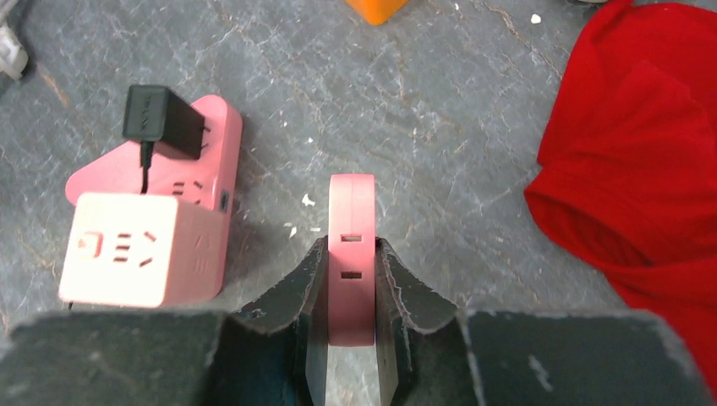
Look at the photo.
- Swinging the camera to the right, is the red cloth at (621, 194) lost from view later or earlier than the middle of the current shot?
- Later.
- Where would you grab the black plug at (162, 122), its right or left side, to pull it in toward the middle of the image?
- Right.
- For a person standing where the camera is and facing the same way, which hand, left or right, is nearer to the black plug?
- Left.
